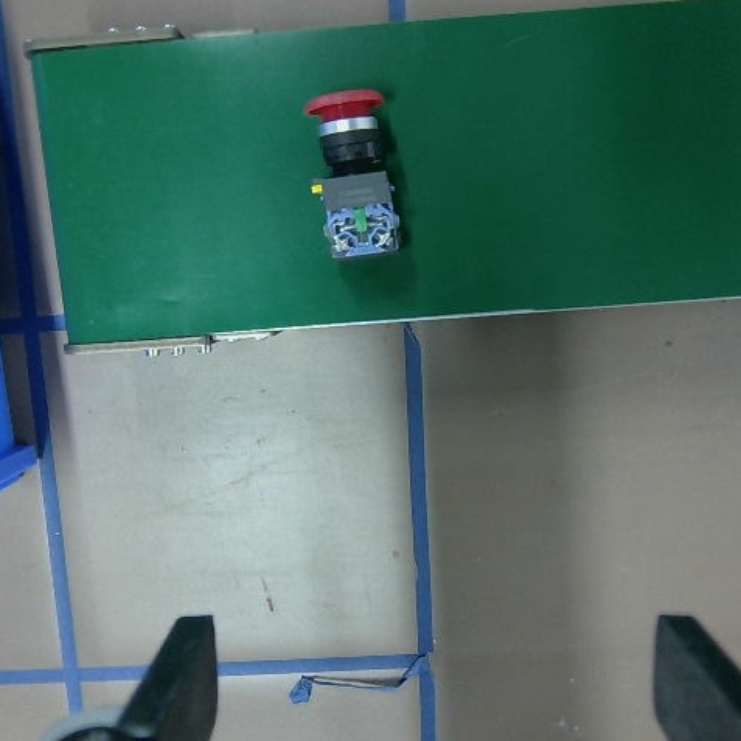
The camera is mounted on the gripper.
fingertip-to-red-capped button @ x=356, y=103 lateral offset: left 2.9cm
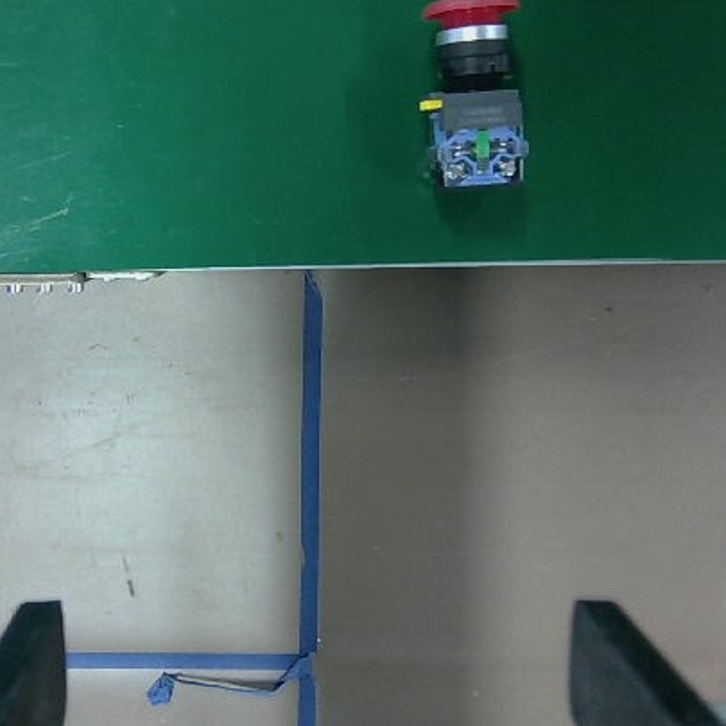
fingertip-to-red-capped button @ x=481, y=9 lateral offset: right 7.9cm
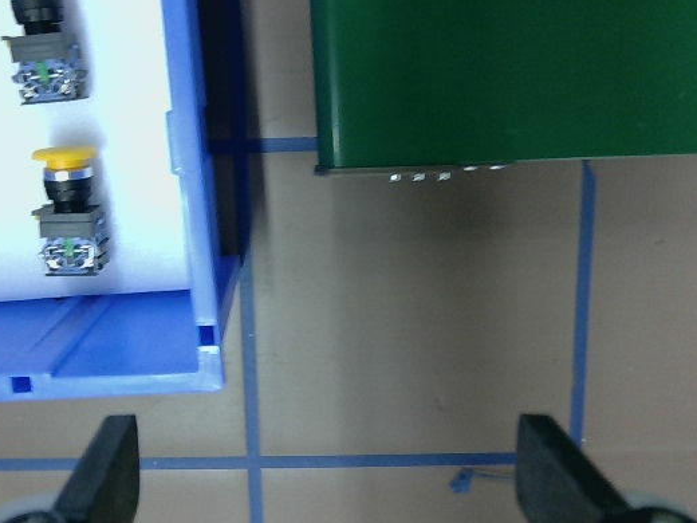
fingertip-to-yellow-capped button @ x=74, y=157 lateral offset: left 14.1cm
